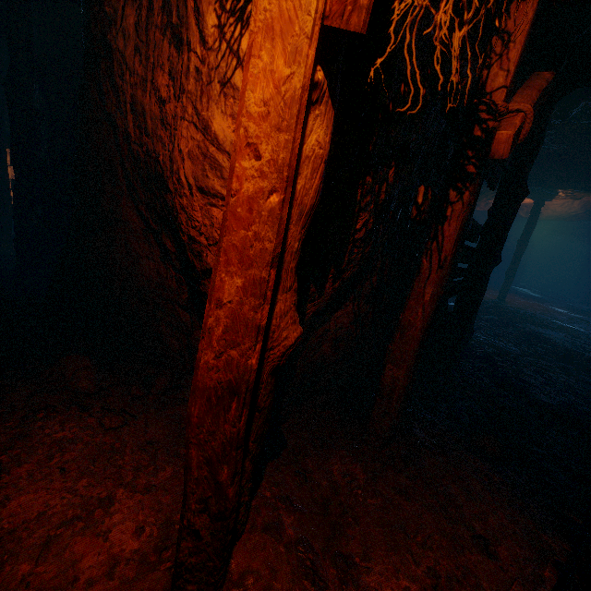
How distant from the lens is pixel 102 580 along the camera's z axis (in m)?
1.56

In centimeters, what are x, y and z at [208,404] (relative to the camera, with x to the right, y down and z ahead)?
(-35, 43, 118)

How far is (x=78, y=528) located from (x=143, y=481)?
1.43 feet

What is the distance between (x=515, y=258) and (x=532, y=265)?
20236 mm

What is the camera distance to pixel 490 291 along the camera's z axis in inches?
667

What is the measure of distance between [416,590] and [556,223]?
26408mm

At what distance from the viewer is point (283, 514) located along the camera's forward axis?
6.68 feet

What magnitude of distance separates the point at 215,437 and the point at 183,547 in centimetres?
69

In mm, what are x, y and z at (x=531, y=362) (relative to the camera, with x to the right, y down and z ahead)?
(4819, 1367, 6035)

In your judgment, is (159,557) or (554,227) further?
(554,227)

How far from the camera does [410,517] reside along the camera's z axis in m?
2.21

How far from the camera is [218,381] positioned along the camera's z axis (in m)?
1.16

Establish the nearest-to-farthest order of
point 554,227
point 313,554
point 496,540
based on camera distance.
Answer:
1. point 313,554
2. point 496,540
3. point 554,227

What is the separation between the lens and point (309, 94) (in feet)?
3.50

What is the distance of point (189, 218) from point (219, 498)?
1.89 m

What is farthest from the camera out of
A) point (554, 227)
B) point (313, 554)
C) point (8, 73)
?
point (554, 227)

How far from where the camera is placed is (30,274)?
185 inches

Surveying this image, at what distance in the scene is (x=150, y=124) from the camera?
2684 mm

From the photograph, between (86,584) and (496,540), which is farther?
(496,540)

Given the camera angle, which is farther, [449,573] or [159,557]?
[449,573]

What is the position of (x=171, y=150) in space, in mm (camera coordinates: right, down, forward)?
(-1010, -1175, 2402)

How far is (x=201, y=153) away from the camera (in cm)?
212

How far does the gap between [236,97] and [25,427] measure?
2762 mm
